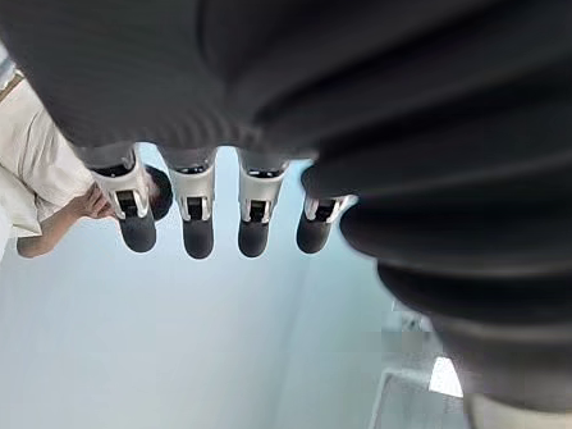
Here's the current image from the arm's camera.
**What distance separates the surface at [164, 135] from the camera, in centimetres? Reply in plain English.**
The z-distance from the camera to the surface at [164, 135] is 8.8 cm.

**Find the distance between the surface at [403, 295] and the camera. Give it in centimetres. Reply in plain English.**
The distance from the camera to the surface at [403, 295] is 8.8 cm.

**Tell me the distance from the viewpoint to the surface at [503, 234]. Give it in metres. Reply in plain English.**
Looking through the camera, the surface at [503, 234] is about 0.061 m away.

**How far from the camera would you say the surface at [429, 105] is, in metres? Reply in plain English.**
In this image, the depth of the surface at [429, 105] is roughly 0.064 m.

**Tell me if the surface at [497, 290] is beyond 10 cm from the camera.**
no

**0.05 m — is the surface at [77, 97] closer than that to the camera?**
no

